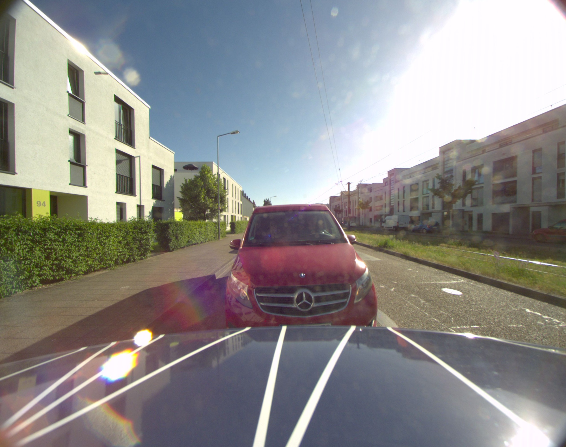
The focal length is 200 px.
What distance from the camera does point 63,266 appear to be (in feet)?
15.9

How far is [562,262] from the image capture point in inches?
296

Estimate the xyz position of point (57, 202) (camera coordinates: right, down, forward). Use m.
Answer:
(-10.08, -0.92, 9.24)

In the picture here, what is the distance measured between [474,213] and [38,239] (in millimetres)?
37734

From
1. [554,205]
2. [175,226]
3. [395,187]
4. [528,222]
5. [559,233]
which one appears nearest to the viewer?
[175,226]

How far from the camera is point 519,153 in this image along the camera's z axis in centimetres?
2162

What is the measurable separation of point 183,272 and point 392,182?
51.2m

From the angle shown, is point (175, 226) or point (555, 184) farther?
point (555, 184)

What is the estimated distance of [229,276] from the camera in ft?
8.57

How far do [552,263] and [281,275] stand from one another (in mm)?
11336

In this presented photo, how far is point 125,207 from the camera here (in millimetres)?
11549

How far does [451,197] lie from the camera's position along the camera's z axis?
2255cm

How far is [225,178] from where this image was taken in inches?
1244

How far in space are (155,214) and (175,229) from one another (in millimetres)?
6095

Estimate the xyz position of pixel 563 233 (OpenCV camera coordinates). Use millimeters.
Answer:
(17817, 666, 12780)

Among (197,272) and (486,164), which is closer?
(197,272)

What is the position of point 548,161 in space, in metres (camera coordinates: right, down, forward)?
(25.34, -5.91, 19.21)

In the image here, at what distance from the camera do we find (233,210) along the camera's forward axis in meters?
37.2

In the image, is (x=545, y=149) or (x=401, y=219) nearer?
(x=545, y=149)

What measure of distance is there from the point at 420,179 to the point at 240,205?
3468 cm

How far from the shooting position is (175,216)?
65.2 feet

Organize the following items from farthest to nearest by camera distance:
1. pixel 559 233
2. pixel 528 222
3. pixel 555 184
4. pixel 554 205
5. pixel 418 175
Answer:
1. pixel 418 175
2. pixel 528 222
3. pixel 555 184
4. pixel 554 205
5. pixel 559 233

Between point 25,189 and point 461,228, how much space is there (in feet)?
123
